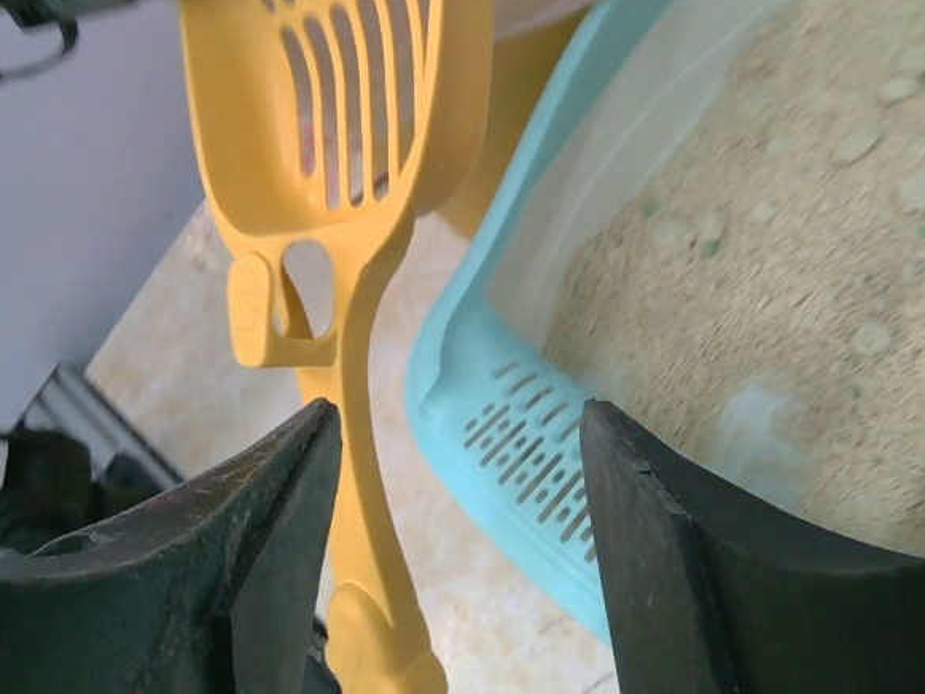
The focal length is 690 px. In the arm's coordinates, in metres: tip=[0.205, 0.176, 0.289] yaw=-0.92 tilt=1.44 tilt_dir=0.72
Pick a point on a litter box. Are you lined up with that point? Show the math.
Litter box: pixel (494, 403)
Going straight down, the gripper lands at: (722, 604)
Error right in the image ~ -0.082 m
Error up in the image ~ 0.091 m
Image right, in the arm's axes = (cos(yaw), sin(yaw)) = (cos(-0.92), sin(-0.92)) = (0.606, -0.796)
Image up, in the arm's axes = (-sin(yaw), cos(yaw)) = (0.796, 0.606)
Move = error right * image right + error up * image up = -0.082 * (0.606, -0.796) + 0.091 * (0.796, 0.606) = (0.023, 0.120) m
Target = tip + move = (0.205, 0.176) + (0.023, 0.120) = (0.228, 0.296) m
Distance to move = sqrt(0.023**2 + 0.120**2) = 0.122 m
Lined up (within 0.02 m)? 0.122 >= 0.02, so no
